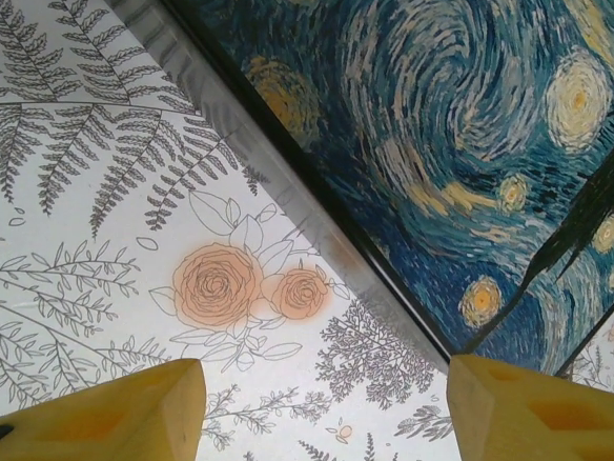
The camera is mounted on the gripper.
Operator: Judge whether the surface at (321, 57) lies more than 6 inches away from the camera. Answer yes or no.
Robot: no
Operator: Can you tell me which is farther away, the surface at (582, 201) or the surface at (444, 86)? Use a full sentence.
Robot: Of the pair the surface at (582, 201) and the surface at (444, 86), the one farther out is the surface at (582, 201).
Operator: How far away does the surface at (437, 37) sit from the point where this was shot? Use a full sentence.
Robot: The photo places the surface at (437, 37) at a depth of 4.2 inches.
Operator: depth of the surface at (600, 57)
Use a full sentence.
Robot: In this image, the depth of the surface at (600, 57) is roughly 5.2 inches.
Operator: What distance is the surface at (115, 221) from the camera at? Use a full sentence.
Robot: Seen from the camera, the surface at (115, 221) lies at a depth of 6.6 inches.
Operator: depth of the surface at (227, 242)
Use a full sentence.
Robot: The surface at (227, 242) lies at roughly 7.3 inches from the camera.
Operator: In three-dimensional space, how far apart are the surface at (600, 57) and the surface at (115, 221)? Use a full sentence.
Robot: The 3D distance between the surface at (600, 57) and the surface at (115, 221) comes to 7.4 inches.
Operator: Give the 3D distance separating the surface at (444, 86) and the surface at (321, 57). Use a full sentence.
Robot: From the surface at (444, 86) to the surface at (321, 57) it is 1.5 inches.
